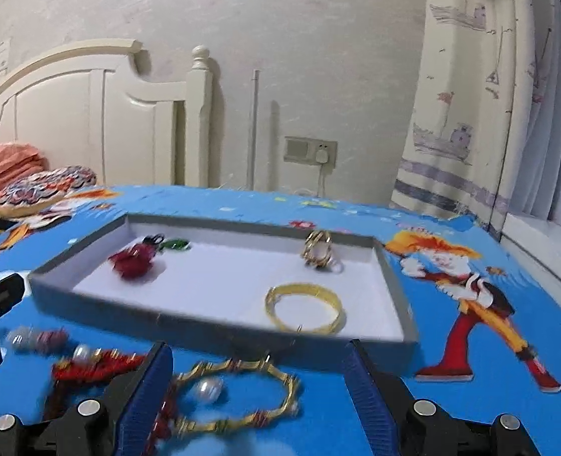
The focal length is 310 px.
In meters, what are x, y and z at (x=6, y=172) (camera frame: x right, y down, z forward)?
(-1.091, -0.277, 0.878)

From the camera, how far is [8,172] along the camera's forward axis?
890mm

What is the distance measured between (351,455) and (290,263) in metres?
0.205

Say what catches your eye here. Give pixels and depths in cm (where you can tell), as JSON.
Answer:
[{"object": "gold bracelet", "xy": [242, 397]}, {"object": "gold bangle", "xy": [303, 308]}, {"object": "blue cartoon bedsheet", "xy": [482, 415], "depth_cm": 13.9}, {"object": "shallow grey tray", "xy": [396, 291], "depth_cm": 22.9}, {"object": "red ornament", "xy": [132, 259], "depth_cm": 25.4}]

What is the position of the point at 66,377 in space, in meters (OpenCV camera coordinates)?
(-0.121, 0.081, 0.129)

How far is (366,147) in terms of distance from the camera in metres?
0.996

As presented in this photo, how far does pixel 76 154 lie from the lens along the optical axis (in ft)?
3.546

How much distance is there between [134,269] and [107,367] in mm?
123

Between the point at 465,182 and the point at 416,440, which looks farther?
the point at 465,182

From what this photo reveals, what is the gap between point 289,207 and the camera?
0.512 metres

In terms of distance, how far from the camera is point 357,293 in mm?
268

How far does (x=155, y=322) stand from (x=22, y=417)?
0.108m

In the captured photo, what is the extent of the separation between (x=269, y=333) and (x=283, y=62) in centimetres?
99.0

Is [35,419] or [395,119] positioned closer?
[35,419]

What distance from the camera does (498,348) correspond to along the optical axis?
20.2cm

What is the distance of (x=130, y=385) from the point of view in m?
0.073

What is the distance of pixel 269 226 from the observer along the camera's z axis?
1.077 feet

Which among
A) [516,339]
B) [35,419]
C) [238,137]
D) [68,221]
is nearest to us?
[35,419]
